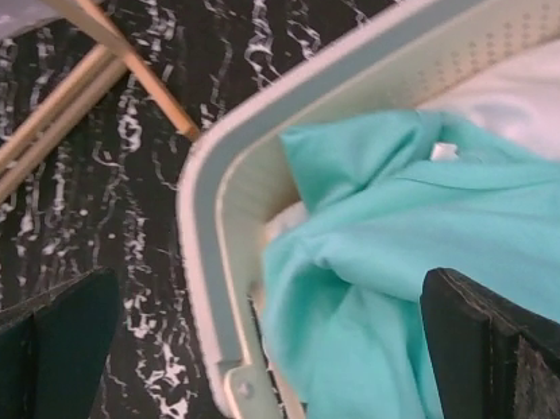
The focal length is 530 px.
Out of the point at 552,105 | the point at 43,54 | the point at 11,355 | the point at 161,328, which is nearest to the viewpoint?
the point at 11,355

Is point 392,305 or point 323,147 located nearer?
point 392,305

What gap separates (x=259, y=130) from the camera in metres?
0.294

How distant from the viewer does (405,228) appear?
0.239m

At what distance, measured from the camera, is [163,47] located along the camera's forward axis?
1.873 ft

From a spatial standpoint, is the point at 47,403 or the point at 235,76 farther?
the point at 235,76

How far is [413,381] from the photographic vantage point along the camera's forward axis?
22.0 centimetres

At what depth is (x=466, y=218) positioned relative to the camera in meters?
0.236

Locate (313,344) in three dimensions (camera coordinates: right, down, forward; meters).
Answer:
(0.017, 0.066, 0.257)

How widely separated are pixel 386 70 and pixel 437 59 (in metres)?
0.029

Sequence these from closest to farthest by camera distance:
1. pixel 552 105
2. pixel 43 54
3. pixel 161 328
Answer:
pixel 552 105 → pixel 161 328 → pixel 43 54

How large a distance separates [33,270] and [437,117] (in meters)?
0.466

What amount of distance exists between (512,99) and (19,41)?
615 millimetres

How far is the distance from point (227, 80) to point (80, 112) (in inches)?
6.93

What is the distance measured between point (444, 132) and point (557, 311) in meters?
0.116

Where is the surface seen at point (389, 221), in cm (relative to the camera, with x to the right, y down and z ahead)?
(5.1, 0.6, 24.7)

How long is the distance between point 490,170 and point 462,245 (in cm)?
4.8

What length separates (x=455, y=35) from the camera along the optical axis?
27.0 centimetres

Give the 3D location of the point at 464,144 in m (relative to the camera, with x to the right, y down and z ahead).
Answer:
(0.098, -0.034, 0.278)

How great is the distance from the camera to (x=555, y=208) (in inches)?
9.16

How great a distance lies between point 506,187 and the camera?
0.248 m

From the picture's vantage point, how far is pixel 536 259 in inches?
8.60

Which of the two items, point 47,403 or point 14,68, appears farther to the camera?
point 14,68
